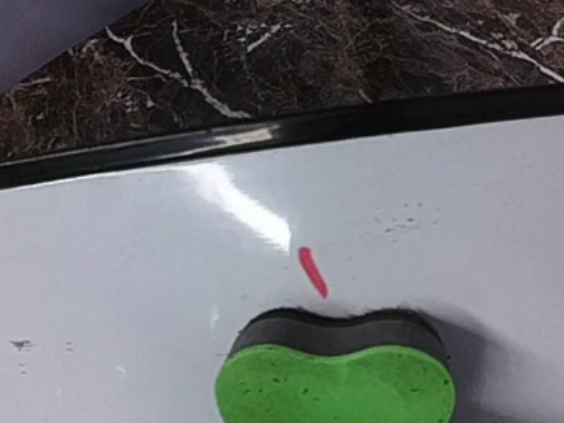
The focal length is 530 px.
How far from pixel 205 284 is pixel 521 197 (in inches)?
2.37

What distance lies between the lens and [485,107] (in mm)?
86

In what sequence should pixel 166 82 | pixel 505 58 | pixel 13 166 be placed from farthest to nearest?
pixel 166 82, pixel 505 58, pixel 13 166

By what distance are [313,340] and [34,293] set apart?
6.1 cm

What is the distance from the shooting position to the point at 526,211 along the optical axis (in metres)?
0.09

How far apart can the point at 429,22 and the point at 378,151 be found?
36.5 cm

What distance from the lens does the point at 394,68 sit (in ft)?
1.27

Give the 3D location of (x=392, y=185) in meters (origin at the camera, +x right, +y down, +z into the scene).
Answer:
(0.019, -0.005, 0.091)

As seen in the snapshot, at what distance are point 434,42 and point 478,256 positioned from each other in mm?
345

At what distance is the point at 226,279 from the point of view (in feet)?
0.32

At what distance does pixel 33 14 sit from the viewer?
458mm

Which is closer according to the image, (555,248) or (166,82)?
(555,248)

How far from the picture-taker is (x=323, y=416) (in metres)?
0.08

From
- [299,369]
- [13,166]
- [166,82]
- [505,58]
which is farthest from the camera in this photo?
[166,82]

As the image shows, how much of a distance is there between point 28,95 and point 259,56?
21.6 centimetres

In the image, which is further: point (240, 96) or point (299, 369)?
point (240, 96)

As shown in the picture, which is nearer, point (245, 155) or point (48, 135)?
point (245, 155)

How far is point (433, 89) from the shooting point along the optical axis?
0.37 meters

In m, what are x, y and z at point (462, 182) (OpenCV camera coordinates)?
(0.032, -0.005, 0.089)

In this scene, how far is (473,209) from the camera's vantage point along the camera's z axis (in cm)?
9.0

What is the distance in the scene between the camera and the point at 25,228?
3.99 inches

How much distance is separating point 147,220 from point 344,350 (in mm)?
44

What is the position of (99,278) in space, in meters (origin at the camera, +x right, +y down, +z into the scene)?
(-0.036, 0.013, 0.101)
